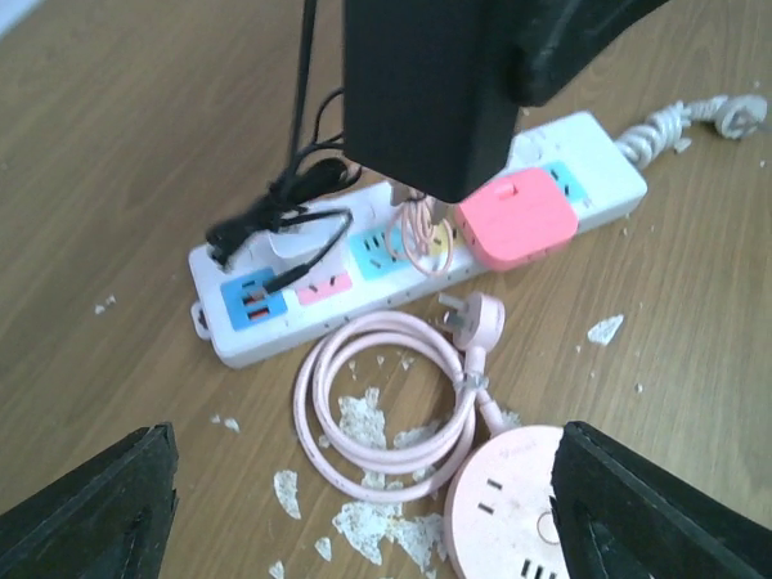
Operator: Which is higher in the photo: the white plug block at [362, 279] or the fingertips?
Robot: the white plug block at [362, 279]
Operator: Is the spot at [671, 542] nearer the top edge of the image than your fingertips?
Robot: no
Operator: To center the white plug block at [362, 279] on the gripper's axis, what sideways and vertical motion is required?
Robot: 0.1 centimeters right, 6.4 centimeters down
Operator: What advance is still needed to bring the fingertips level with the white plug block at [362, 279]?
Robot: 20.8 centimeters
